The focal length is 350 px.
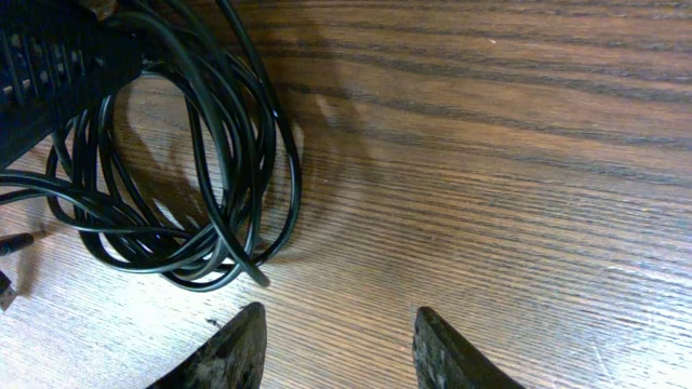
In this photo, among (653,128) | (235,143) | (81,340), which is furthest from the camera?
(81,340)

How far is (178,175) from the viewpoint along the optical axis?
14.7 cm

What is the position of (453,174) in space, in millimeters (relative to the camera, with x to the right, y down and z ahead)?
(33, -6, 105)

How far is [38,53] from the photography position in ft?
0.319

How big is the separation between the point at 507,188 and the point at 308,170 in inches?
2.52

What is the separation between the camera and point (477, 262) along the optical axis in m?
0.108

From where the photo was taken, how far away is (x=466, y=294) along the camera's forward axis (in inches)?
4.37

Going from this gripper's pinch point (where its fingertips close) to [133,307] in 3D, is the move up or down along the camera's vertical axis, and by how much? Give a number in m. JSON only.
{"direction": "down", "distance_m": 0.023}

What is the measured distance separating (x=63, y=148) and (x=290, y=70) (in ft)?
0.363

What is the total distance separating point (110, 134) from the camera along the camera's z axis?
0.509 ft

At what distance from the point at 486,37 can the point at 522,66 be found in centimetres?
1.3

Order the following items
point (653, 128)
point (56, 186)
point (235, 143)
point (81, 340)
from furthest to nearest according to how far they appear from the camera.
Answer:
point (81, 340) → point (56, 186) → point (235, 143) → point (653, 128)

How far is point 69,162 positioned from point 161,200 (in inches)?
1.67

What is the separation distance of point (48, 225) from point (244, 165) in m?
0.149

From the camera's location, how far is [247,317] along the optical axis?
0.081 meters

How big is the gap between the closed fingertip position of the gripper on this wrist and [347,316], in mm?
36

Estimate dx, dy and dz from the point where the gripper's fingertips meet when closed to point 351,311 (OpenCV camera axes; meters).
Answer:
(0.004, 0.008, 0.033)

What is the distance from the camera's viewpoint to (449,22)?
0.320 ft

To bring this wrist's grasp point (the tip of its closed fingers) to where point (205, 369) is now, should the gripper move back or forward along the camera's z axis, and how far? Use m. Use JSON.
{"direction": "back", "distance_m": 0.035}

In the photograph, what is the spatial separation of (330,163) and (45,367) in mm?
243

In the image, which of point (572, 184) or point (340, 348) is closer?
point (572, 184)

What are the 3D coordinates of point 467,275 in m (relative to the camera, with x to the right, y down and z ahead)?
(0.039, 0.026, 0.110)

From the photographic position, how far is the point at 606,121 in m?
0.089

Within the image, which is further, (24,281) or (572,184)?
(24,281)

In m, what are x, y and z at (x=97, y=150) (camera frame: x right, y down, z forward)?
(-0.107, -0.019, 0.152)

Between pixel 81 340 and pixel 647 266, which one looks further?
pixel 81 340

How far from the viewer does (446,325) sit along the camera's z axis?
79 mm
